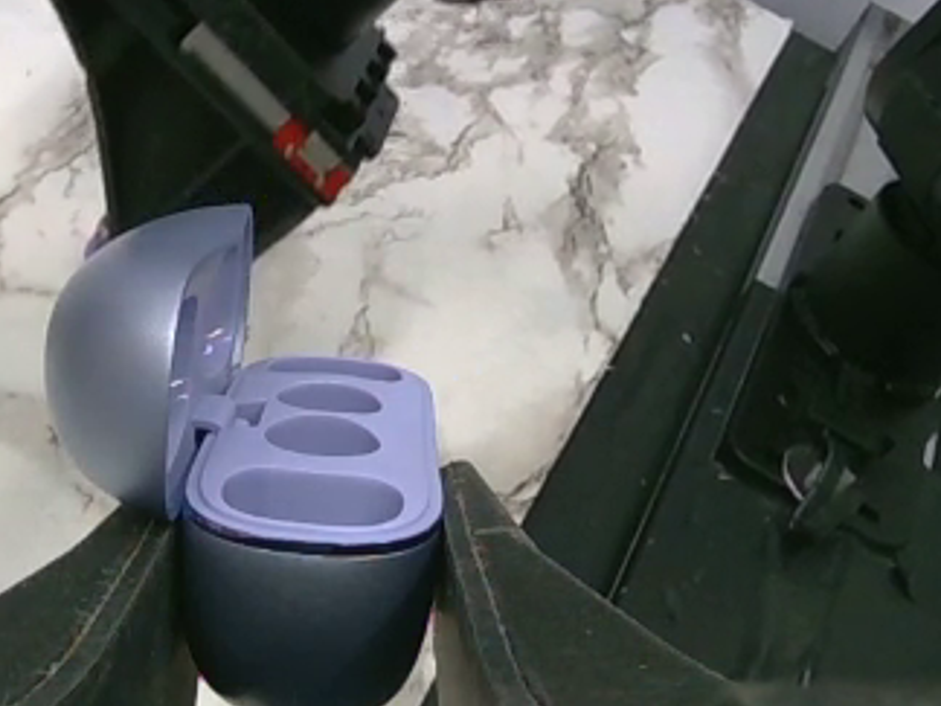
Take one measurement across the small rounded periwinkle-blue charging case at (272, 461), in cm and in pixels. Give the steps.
True size ≈ 5.5 cm
Endpoints: (133, 230), (403, 678)
Size in the image = √((403 − 133)² + (678 − 230)²) = 523 px
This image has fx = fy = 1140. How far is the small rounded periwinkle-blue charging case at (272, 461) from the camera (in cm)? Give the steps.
Depth = focal length × true size ÷ size in the image = 1140 × 5.5 ÷ 523 = 12.0 cm
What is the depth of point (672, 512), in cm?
37.6
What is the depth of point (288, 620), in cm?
11.0
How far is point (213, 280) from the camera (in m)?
0.126
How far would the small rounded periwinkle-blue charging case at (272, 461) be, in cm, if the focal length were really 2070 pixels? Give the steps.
Depth = focal length × true size ÷ size in the image = 2070 × 5.5 ÷ 523 = 21.8 cm
